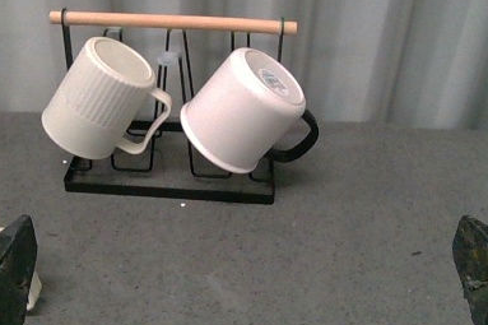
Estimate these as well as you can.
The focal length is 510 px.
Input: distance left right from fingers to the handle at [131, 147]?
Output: The TCP must translate sideways to align with the handle at [131, 147], by 2.9 inches left.
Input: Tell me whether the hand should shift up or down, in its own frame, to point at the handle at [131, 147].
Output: In the tool frame, the vertical direction toward the handle at [131, 147] is down.
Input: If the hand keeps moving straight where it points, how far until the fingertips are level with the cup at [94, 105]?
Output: The gripper's remaining advance to be level with the cup at [94, 105] is 13.2 inches.
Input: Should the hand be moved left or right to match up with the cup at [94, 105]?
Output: The lateral correction needed for the cup at [94, 105] is to the left.
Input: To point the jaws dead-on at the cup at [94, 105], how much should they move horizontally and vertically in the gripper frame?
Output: The in-plane displacement from the gripper axis to the cup at [94, 105] amounts to 3.9 inches left and 6.2 inches down.
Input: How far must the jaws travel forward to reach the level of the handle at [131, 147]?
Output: The along-axis distance from the fingertips to the handle at [131, 147] works out to 14.4 inches.
